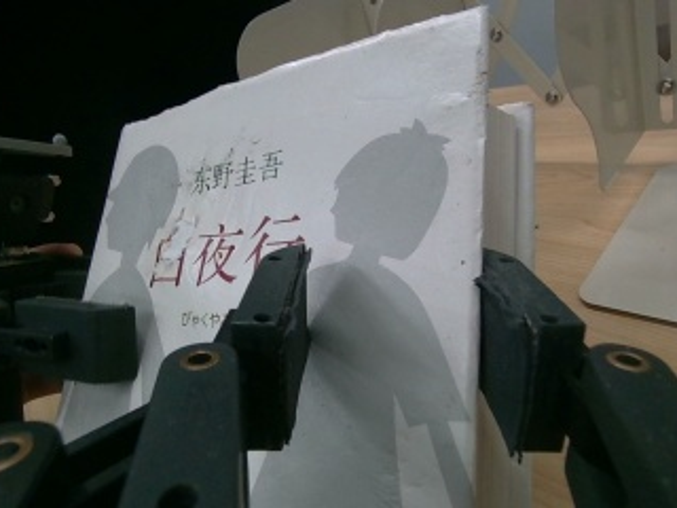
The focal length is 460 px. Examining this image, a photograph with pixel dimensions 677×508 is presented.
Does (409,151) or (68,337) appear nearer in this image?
(409,151)

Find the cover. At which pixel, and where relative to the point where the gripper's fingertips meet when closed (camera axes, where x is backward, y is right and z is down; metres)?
(356, 263), offset (0.012, -0.007, -0.004)

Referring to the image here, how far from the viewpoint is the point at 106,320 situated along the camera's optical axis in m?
0.14

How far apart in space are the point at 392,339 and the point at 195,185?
4.40 inches

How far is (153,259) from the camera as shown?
0.18 m

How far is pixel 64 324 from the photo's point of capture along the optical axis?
5.17 inches

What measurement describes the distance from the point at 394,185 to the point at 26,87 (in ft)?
3.01

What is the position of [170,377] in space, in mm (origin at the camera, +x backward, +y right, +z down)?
(-65, -23, 17)

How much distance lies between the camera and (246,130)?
160 mm

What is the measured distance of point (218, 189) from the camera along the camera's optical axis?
164 mm

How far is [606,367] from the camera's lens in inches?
2.51

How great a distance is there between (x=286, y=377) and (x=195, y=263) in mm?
95

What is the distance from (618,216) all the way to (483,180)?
0.22m

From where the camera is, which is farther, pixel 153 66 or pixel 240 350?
pixel 153 66

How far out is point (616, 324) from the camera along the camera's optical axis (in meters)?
0.20

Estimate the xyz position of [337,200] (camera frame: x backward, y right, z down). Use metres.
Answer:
(-0.112, 0.000, -0.013)

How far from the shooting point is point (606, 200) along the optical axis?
278 millimetres

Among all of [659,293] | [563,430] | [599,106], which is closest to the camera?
[563,430]
